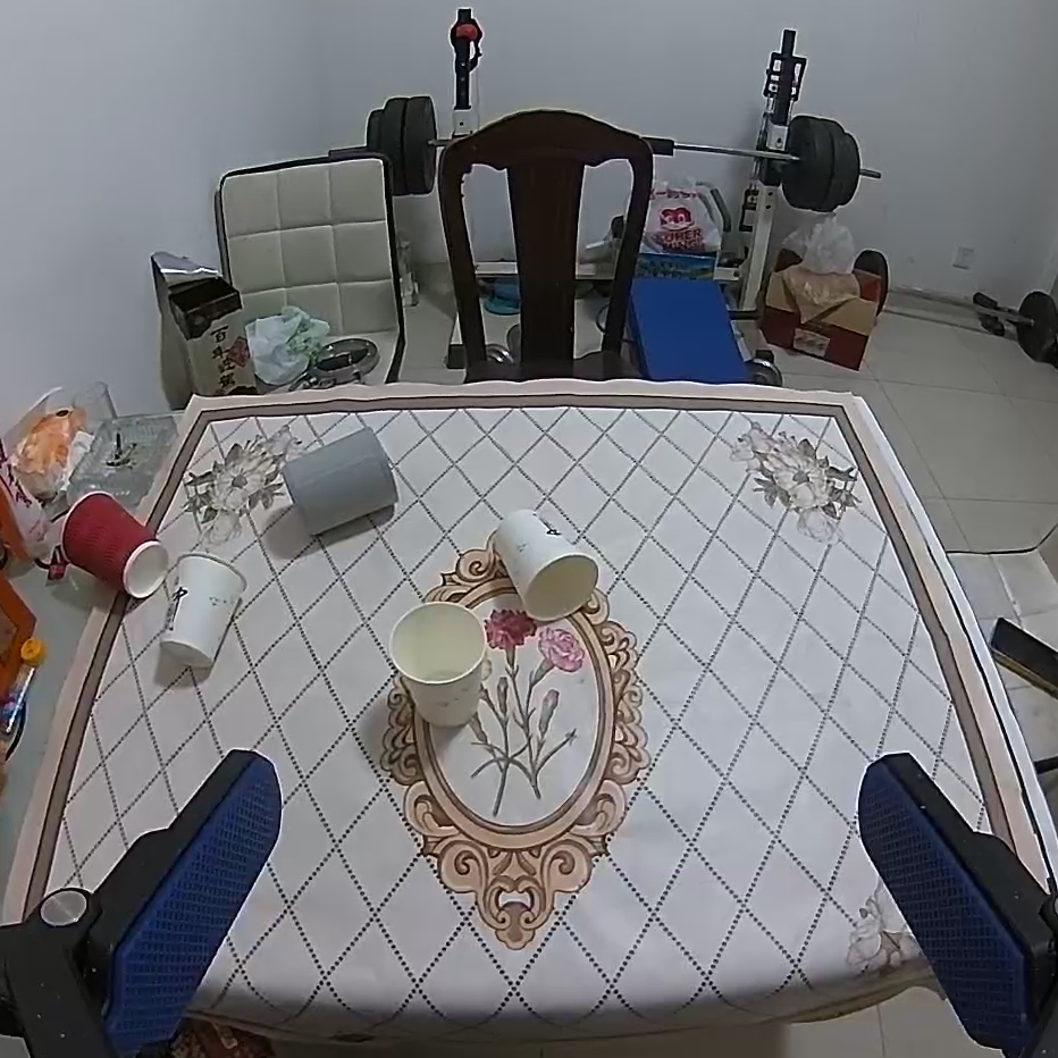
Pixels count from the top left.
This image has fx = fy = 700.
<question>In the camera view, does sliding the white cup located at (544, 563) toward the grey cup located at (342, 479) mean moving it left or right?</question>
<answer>Left</answer>
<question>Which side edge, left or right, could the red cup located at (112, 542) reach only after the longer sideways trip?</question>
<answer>Right</answer>
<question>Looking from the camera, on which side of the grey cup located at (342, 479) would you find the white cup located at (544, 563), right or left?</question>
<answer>Right</answer>
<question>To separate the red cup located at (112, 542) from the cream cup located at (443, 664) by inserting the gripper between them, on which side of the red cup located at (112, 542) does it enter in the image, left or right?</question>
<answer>Right</answer>
